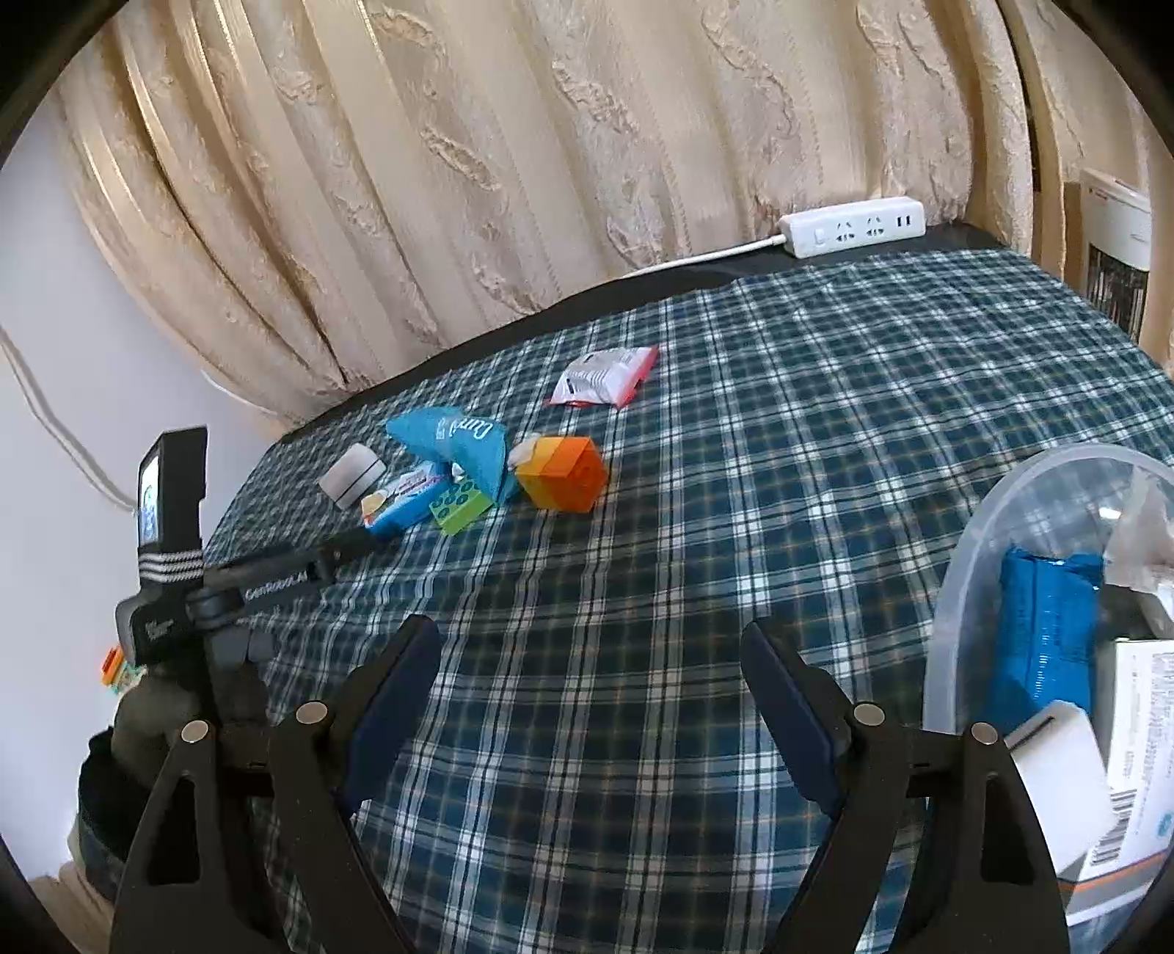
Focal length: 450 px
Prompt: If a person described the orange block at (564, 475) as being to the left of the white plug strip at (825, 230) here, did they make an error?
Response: no

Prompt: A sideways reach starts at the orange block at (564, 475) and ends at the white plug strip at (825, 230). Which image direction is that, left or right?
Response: right

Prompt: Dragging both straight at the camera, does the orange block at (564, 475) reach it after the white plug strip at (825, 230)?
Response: no

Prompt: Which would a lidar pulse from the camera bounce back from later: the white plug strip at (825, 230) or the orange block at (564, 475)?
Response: the white plug strip

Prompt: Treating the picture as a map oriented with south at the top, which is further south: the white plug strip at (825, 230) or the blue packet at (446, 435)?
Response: the white plug strip

